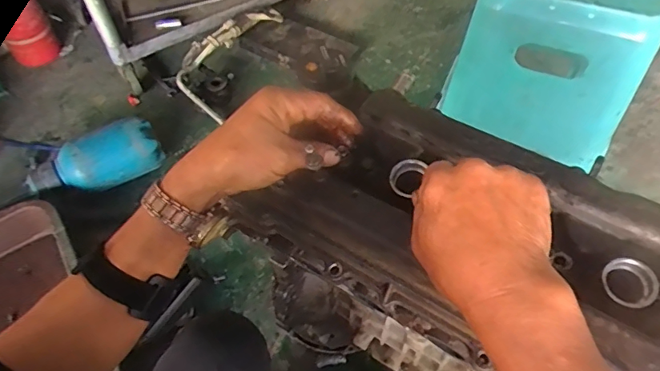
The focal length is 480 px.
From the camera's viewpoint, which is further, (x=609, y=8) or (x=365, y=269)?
(x=609, y=8)

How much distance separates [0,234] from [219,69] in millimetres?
637

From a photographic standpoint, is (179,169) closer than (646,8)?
Yes

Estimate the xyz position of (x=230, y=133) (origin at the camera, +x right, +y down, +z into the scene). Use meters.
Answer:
(-0.074, -0.039, 0.358)

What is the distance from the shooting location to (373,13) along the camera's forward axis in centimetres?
145.8

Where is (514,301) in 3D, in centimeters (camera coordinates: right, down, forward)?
(10.0, 6.2, 25.9)

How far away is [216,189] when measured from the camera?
0.365 meters

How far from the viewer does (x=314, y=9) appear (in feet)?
4.958

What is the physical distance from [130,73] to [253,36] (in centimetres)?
33.1

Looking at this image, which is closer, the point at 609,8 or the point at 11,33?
the point at 609,8

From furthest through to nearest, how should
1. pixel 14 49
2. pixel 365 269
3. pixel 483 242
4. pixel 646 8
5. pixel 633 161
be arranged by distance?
pixel 14 49 > pixel 633 161 > pixel 646 8 > pixel 365 269 > pixel 483 242

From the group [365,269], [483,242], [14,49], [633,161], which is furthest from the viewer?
[14,49]

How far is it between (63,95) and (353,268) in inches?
40.79

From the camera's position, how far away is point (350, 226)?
0.393m

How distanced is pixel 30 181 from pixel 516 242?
101.1 centimetres

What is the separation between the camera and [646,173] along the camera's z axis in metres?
1.085

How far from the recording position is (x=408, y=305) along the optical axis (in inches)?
15.95

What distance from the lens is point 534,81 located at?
86.2cm

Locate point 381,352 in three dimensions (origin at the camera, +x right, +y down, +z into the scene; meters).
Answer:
(0.076, 0.245, 0.703)

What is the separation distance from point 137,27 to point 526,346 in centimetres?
112.2

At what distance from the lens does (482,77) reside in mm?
892

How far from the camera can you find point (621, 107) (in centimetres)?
83.3

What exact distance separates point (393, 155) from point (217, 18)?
0.986m
